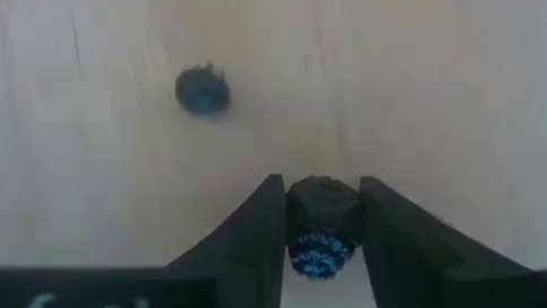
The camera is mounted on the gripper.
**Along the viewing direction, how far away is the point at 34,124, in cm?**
approx. 12.0 cm

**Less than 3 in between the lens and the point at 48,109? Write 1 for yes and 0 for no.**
0

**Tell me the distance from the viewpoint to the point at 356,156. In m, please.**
approx. 0.116 m

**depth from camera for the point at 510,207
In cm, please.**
approx. 11.5 cm

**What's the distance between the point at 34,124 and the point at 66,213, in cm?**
approx. 3.0 cm

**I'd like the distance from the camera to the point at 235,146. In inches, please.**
approx. 4.6 in

